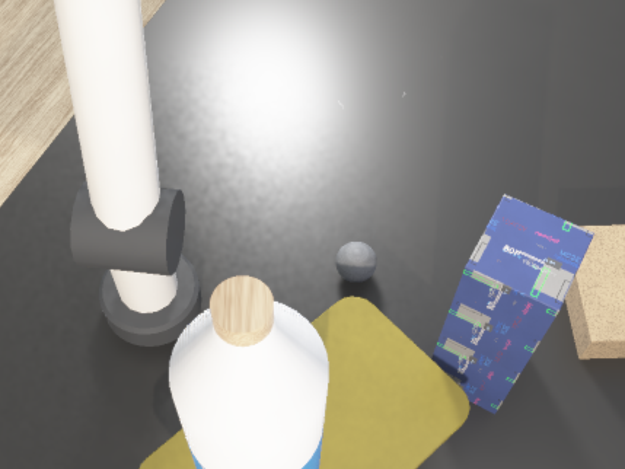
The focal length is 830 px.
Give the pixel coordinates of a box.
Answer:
(509,299)

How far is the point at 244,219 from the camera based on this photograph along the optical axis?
2.809ft

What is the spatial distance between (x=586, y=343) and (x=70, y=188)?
534 mm

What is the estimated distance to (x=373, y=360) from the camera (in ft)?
2.33

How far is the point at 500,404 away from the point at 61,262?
0.44 m

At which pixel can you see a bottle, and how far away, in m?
[252,408], 0.419 m

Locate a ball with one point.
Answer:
[356, 261]

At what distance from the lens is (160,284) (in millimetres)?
728

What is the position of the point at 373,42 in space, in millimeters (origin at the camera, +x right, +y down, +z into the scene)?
(71, -225, 990)

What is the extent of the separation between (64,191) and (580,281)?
52.3 cm

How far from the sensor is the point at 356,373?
2.310 ft

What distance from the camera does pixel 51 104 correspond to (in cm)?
189.2

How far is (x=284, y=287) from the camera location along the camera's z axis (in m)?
0.81

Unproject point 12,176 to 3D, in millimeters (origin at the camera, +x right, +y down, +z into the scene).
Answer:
(-651, -125, 1783)

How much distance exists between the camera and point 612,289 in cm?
77.9

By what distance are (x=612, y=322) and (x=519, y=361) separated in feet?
0.49

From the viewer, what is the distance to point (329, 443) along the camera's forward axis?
67.2 cm
